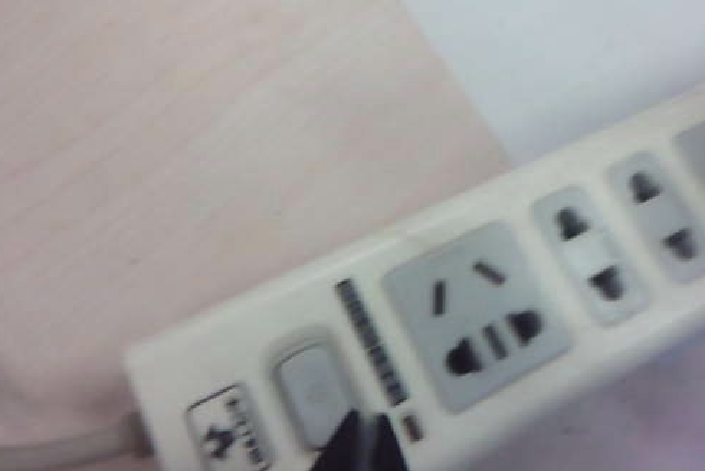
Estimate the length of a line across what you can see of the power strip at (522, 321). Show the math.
Real size ≈ 5.2 cm
Edges: (465, 195), (560, 405)
Apparent size = sqrt((560 - 465)^2 + (405 - 195)^2) = 230 px
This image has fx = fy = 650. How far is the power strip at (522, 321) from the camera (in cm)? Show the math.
Distance = focal length * real size / apparent size = 650 * 5.2 / 230 = 14.7 cm
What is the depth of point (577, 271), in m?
0.157
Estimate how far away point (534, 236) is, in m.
0.159
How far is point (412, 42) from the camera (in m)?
0.218
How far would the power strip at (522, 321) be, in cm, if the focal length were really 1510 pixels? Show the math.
Distance = focal length * real size / apparent size = 1510 * 5.2 / 230 = 34.1 cm
